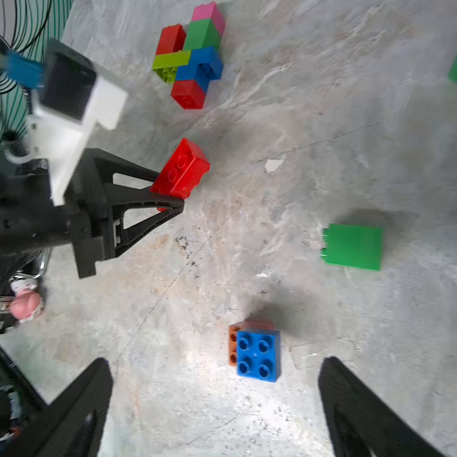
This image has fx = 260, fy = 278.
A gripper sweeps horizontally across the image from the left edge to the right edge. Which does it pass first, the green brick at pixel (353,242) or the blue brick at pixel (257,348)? the blue brick
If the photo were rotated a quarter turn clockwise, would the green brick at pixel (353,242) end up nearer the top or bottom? bottom
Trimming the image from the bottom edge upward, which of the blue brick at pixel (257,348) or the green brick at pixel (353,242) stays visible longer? the green brick
